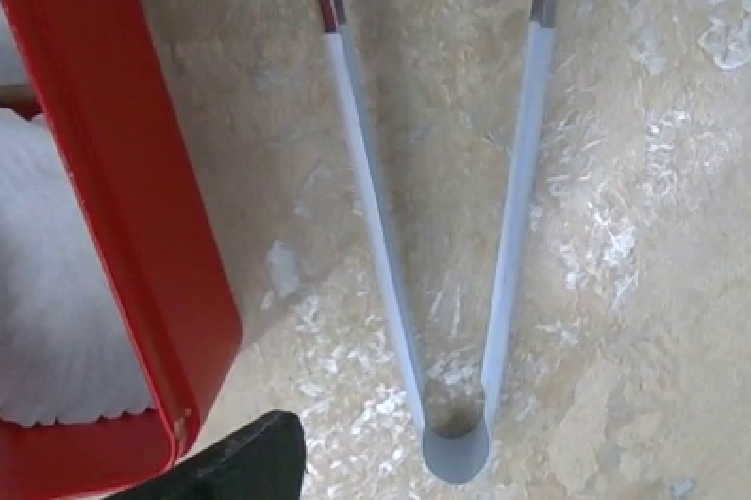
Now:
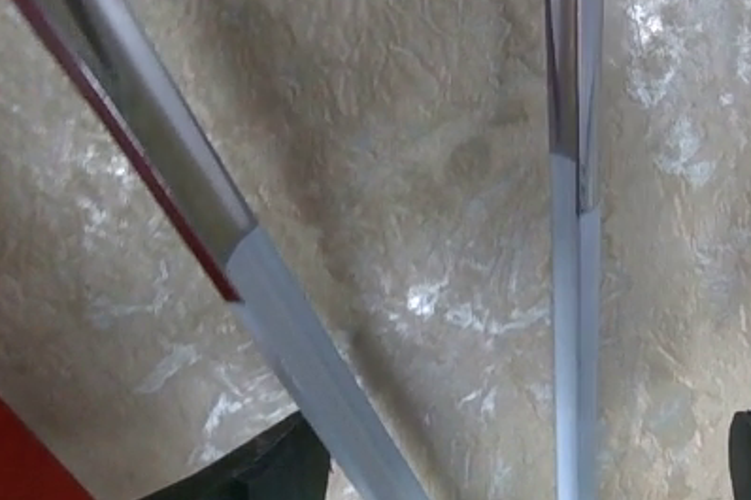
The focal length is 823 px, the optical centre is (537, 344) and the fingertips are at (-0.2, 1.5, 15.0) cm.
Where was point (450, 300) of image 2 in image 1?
[487, 123]
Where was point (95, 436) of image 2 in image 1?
[229, 176]
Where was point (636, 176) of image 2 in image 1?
[616, 58]
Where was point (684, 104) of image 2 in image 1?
[650, 15]
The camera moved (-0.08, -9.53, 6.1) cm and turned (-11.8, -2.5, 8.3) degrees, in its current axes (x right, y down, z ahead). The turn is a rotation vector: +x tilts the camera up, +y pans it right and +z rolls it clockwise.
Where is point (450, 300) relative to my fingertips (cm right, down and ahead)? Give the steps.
In image 1: (487, 123)
Lens distortion: small
Corrected for the turn = (487, 123) rotated by (11.8, 2.5, -8.3) degrees = (474, -63)
Disparity in y = -63 - 300 = -363 px
Pixels from centre = -63 - 344 = -407 px
Depth = (focal length · move down - pixels from centre · move ahead) / disparity = (823 · (-9.53) - (-407) · 6.1) / (-363) = (-7843.19 - (-2482.7)) / (-363) = -5360.49 / (-363) = 14.8 cm
Right of the camera = (x - centre x) · depth / focal length = (450 - 537) · 14.8 / 823 = -1.6 cm
Down from the camera = (y - centre y) · depth / focal length = (300 - 344) · 14.8 / 823 = -0.8 cm
Offset = (right, down, depth) - fingertips = (-1.6, -0.8, 14.8) - (-0.2, 1.5, 15.0) = (-1.4, -2.3, -0.2) cm
Between the fingers? no
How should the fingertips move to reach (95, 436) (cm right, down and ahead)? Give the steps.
In image 1: (229, 176)
Lens distortion: small
Corrected for the turn = (229, 176) rotated by (11.8, 2.5, -8.3) degrees = (218, 41)
Disparity in y = 41 - 436 = -395 px
Pixels from centre = 41 - 344 = -303 px
Depth = (focal length · move down - pixels from centre · move ahead) / disparity = (823 · (-9.53) - (-303) · 6.1) / (-395) = (-7843.19 - (-1848.3)) / (-395) = -5994.89 / (-395) = 15.2 cm
Right of the camera = (x - centre x) · depth / focal length = (95 - 537) · 15.2 / 823 = -8.2 cm
Down from the camera = (y - centre y) · depth / focal length = (436 - 344) · 15.2 / 823 = 1.7 cm
Offset = (right, down, depth) - fingertips = (-8.2, 1.7, 15.2) - (-0.2, 1.5, 15.0) = (-8.0, 0.2, 0.2) cm
Between the fingers? no
